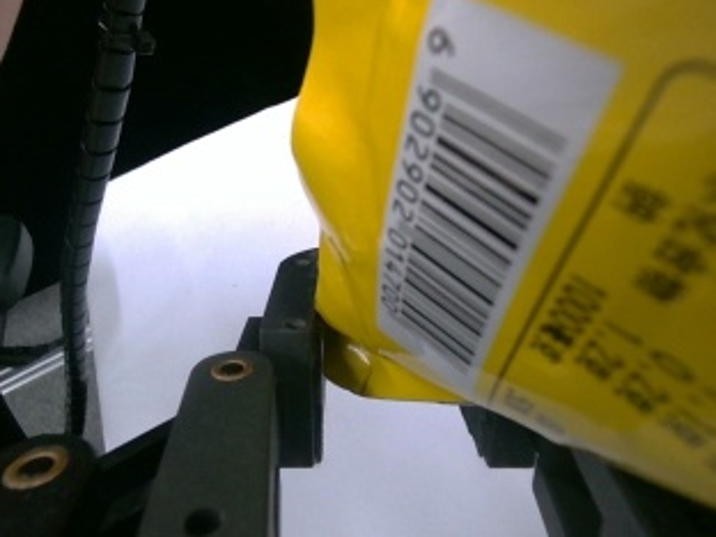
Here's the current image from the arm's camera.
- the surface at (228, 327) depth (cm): 28
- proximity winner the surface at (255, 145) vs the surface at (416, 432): surface at (416, 432)
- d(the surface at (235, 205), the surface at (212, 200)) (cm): 2
